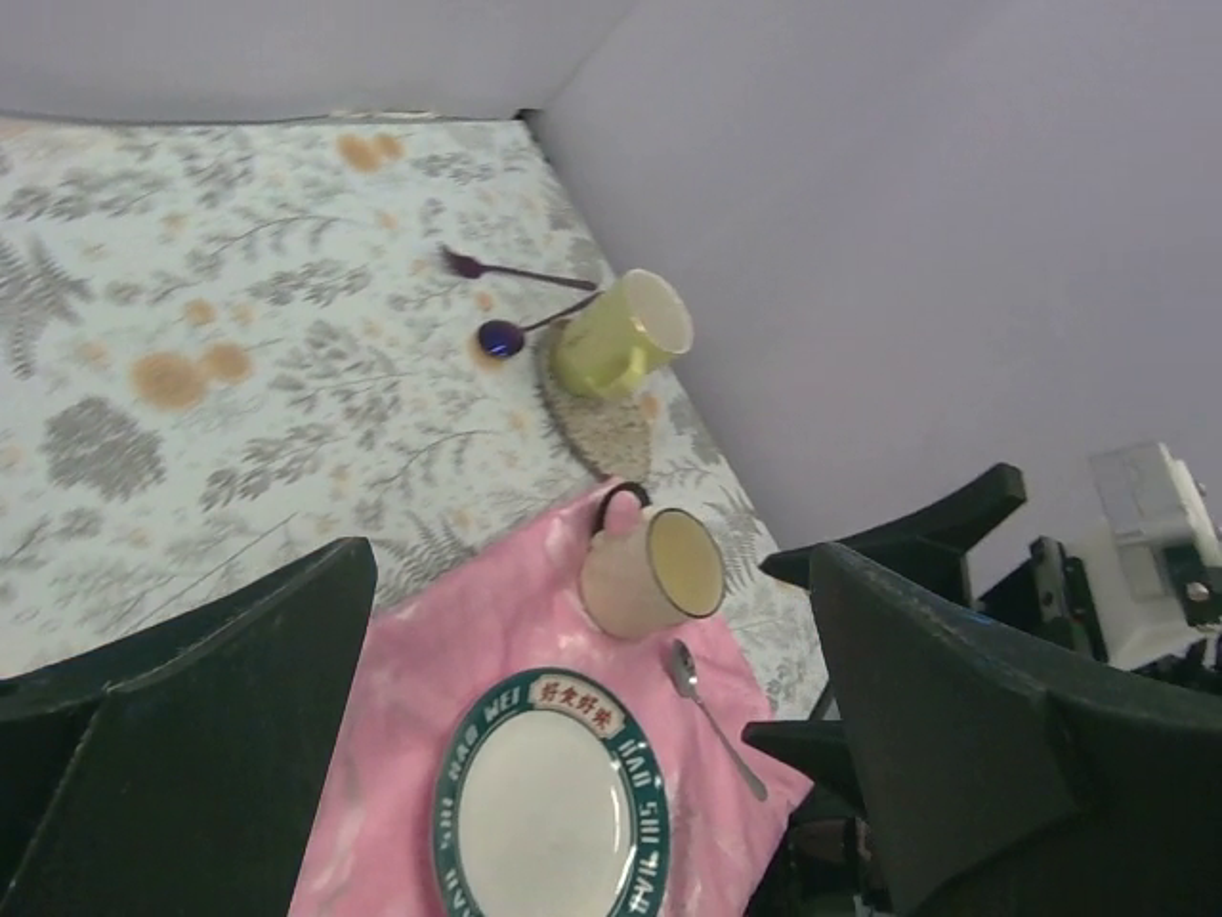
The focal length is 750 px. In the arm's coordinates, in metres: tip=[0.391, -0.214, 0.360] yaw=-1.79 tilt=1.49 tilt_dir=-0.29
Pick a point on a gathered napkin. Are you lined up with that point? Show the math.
Gathered napkin: pixel (503, 616)
Going straight down, the gripper lands at: (129, 787)
Error right in the picture: about 0.198 m
Error up in the picture: about 0.138 m
Picture right, in the arm's axes = (cos(yaw), sin(yaw)) = (cos(-1.79), sin(-1.79)) = (-0.217, -0.976)
Picture up, in the arm's axes = (-sin(yaw), cos(yaw)) = (0.976, -0.217)
Move = error right * picture right + error up * picture up = 0.198 * (-0.217, -0.976) + 0.138 * (0.976, -0.217) = (0.092, -0.223) m
Goal = tip + move = (0.391, -0.214) + (0.092, -0.223) = (0.483, -0.437) m
Distance to move = sqrt(0.092^2 + (-0.223)^2) = 0.241 m
Lined up (within 0.02 m)? 0.241 >= 0.02, so no
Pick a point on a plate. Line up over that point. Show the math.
Plate: pixel (548, 807)
Going straight down, the gripper lands at: (129, 787)
Error right in the picture: about 0.255 m
Error up in the picture: about 0.020 m, ignoring height (the point only appears below the landing spot because of the viewpoint)
Picture right, in the arm's axes = (cos(yaw), sin(yaw)) = (cos(-1.79), sin(-1.79)) = (-0.217, -0.976)
Picture up, in the arm's axes = (-sin(yaw), cos(yaw)) = (0.976, -0.217)
Move = error right * picture right + error up * picture up = 0.255 * (-0.217, -0.976) + 0.020 * (0.976, -0.217) = (-0.036, -0.253) m
Goal = tip + move = (0.391, -0.214) + (-0.036, -0.253) = (0.355, -0.467) m
Distance to move = sqrt((-0.036)^2 + (-0.253)^2) = 0.256 m
Lined up already (within 0.02 m)? 0.256 >= 0.02, so no
